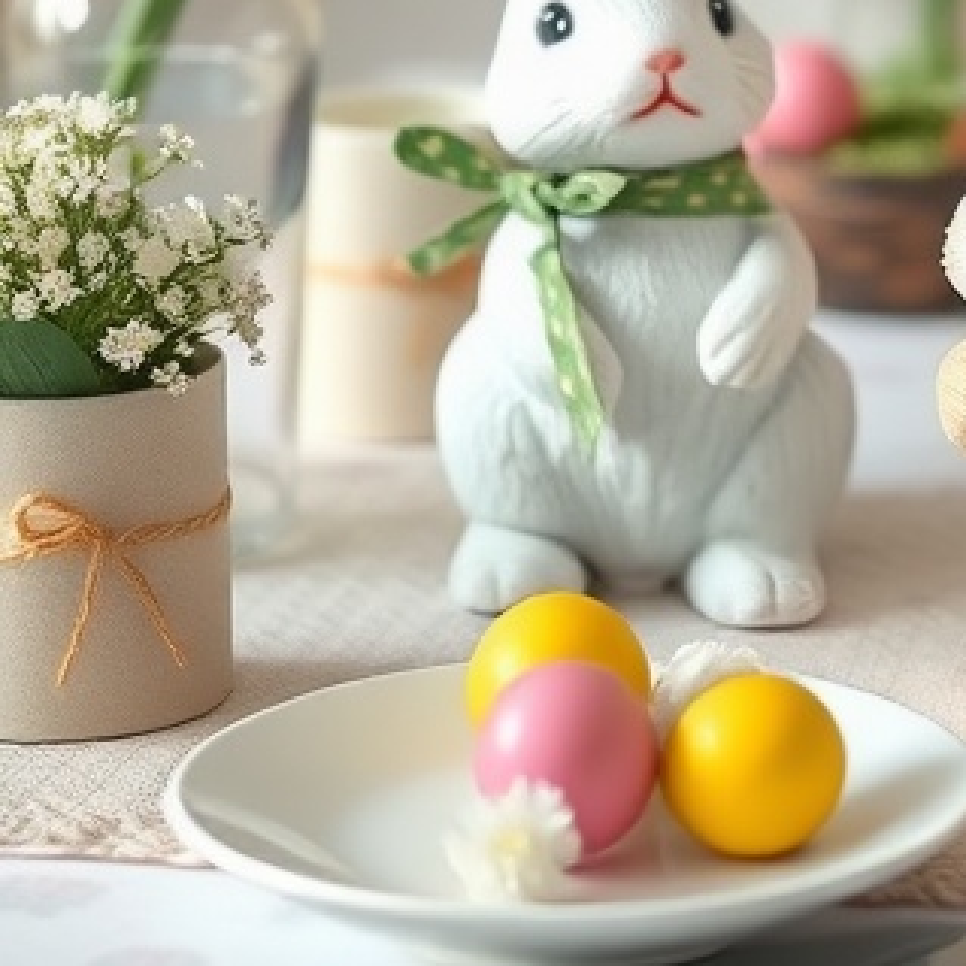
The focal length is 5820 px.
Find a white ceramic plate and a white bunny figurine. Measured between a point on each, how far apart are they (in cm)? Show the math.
White ceramic plate: pixel (643, 894), depth ≈ 115.8 cm
White bunny figurine: pixel (631, 274), depth ≈ 133.6 cm
Difference in the image plane ≈ 11.2 cm
Depth difference = 133.6 - 115.8 = 17.8 cm
Distance = √(difference in the image plane² + depth difference²) = √(11.2² + 17.8²) = 21.0 cm
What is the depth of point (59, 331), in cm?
127.0
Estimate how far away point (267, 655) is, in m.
1.341
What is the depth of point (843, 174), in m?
1.646
